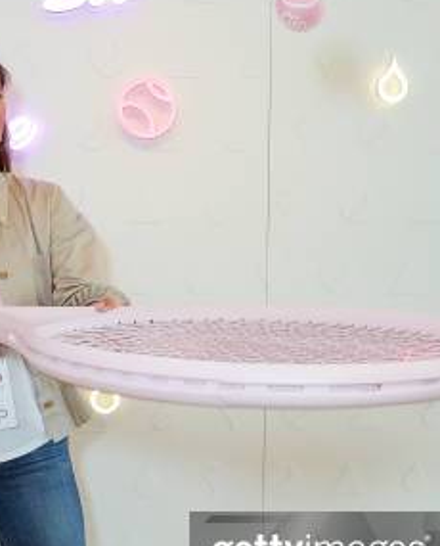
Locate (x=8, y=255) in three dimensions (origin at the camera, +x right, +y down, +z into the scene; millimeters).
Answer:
(-358, -29, 1912)

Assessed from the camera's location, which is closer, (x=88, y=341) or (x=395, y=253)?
(x=88, y=341)

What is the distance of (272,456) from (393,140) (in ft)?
2.48

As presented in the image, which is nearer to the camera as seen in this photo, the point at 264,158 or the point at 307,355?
the point at 307,355

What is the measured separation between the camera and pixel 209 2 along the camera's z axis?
246 cm

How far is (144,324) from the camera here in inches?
69.8

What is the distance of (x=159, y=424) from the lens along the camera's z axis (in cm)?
253

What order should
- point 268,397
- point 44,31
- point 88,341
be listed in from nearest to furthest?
point 268,397, point 88,341, point 44,31

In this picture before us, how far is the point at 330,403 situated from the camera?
125cm

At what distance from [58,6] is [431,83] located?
0.83 metres

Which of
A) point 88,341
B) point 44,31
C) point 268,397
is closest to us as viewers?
point 268,397

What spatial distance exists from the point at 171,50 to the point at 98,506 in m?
1.02

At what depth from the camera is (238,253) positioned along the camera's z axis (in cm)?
251

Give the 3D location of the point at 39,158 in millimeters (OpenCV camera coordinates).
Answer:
(-388, -245, 2444)

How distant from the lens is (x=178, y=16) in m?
2.46

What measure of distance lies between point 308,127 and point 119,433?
2.61ft

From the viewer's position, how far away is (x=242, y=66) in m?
2.48

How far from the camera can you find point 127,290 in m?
2.50

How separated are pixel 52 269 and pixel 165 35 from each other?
696 millimetres

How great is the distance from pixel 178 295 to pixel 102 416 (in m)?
0.32

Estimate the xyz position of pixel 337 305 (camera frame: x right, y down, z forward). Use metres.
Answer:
(0.26, 0.07, 2.55)

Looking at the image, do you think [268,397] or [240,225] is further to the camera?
[240,225]

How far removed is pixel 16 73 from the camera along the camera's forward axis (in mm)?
2425
